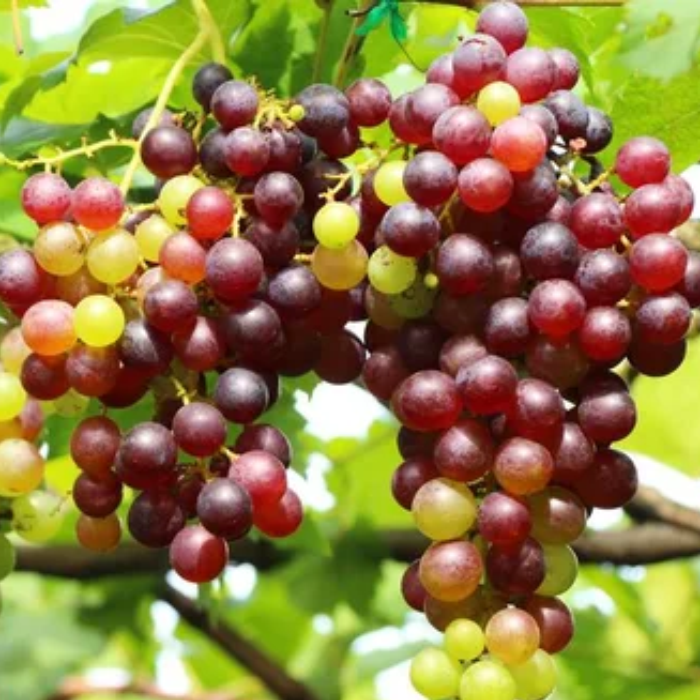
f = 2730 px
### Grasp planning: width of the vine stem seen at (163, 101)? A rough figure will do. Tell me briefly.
Something like 3 mm.

